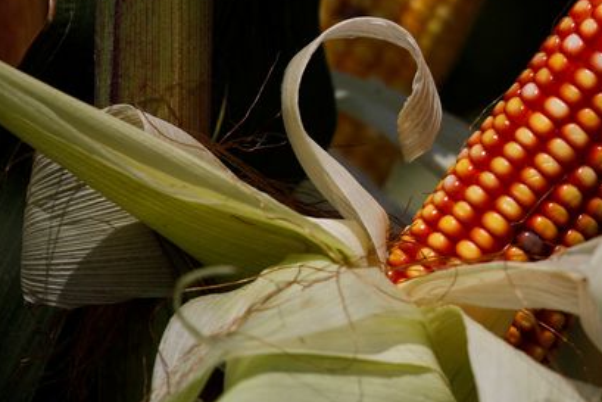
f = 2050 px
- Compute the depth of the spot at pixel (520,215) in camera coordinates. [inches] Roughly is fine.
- 20in from the camera.
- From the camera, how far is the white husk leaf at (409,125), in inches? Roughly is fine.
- About 21in from the camera.
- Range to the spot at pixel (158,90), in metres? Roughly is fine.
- 0.51m, roughly.
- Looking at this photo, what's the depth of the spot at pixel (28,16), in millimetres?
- 656mm from the camera.
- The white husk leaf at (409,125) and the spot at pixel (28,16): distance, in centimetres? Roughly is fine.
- It comes to 19cm.
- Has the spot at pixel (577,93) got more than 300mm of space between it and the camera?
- Yes.
